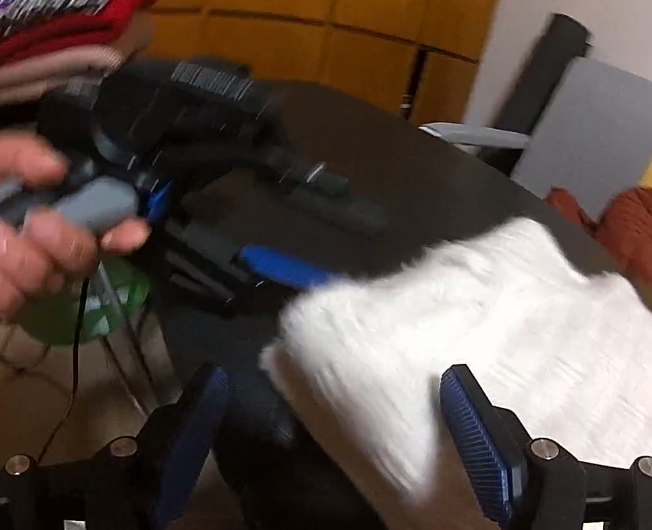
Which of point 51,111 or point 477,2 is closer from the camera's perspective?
point 51,111

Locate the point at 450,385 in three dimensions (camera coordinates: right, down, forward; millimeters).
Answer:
(39, 38, 114)

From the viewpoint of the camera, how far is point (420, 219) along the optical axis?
396mm

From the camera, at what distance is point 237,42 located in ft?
3.062

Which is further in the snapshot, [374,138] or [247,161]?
[374,138]

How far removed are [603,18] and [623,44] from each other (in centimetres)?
12.3

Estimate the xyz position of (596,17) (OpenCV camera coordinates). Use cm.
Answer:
(95.5, -87.9, 92.1)

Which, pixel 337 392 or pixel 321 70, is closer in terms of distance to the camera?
pixel 337 392

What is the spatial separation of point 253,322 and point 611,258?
49.4 centimetres

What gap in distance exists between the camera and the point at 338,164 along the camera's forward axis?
0.479 meters

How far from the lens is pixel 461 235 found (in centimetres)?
38.8

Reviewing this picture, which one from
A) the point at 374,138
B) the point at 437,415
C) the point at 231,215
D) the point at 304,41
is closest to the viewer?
the point at 437,415

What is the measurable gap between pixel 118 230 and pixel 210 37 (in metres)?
0.960

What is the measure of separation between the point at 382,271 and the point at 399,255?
0.032 metres

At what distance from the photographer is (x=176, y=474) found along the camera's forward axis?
3.03 inches

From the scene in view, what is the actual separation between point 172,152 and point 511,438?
16.9cm

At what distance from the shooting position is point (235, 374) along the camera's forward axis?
0.200 m

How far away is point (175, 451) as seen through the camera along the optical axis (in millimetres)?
79

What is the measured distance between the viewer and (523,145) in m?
1.045

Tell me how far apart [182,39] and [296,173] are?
958 millimetres

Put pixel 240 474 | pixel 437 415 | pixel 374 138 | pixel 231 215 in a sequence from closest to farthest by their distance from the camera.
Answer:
pixel 437 415 < pixel 240 474 < pixel 231 215 < pixel 374 138

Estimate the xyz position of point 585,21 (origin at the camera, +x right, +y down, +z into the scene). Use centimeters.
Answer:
(92.8, -87.7, 96.5)

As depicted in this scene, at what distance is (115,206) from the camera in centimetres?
15.7
